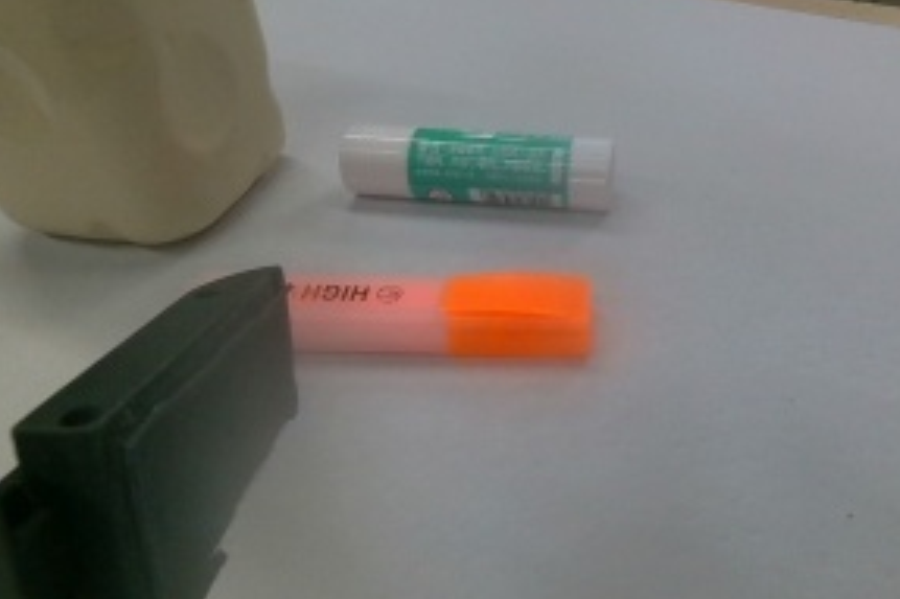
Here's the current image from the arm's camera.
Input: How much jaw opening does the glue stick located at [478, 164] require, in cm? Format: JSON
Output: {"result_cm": 2.4}
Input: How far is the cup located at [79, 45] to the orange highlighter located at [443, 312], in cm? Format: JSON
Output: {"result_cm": 12.1}
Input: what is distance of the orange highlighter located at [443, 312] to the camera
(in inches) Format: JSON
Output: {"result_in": 7.2}
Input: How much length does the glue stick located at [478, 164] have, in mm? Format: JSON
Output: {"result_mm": 97}
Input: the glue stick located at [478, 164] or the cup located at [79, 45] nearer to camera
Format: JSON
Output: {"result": "cup"}
